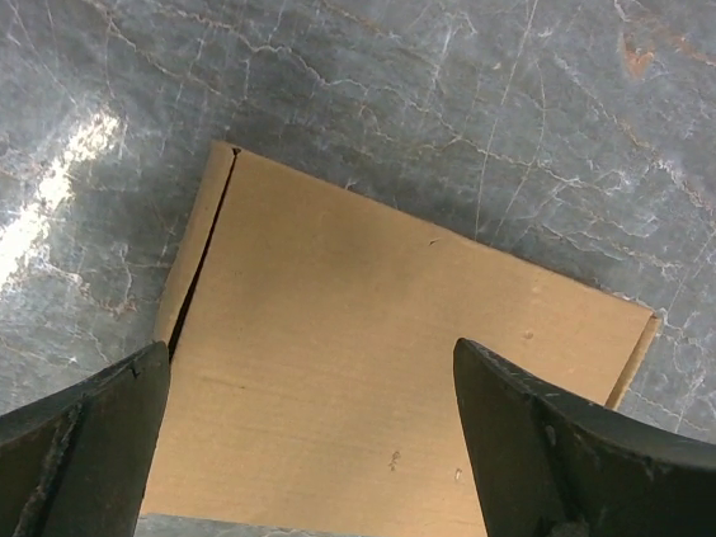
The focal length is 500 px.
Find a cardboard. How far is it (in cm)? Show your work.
Position in the image: (311, 419)
Endpoints: (321, 530), (439, 227)
Span in pixels = sqrt((439 - 321)^2 + (530 - 227)^2) = 325 px
Physical span ≈ 12.6 cm
Depth = focal length * physical span / span in pixels = 500 * 12.6 / 325 = 19.4 cm
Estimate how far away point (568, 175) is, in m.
0.22
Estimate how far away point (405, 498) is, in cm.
20.4
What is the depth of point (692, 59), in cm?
21.6
